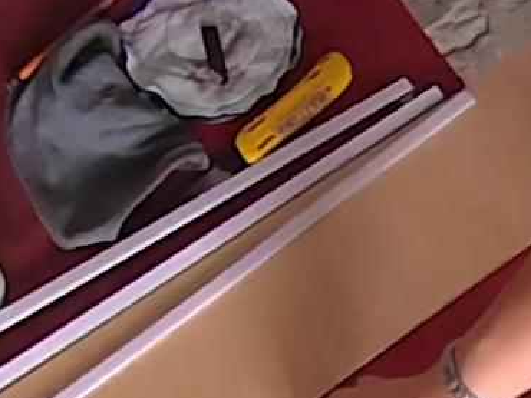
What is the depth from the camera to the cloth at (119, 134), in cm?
75.1
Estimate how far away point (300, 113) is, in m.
0.76
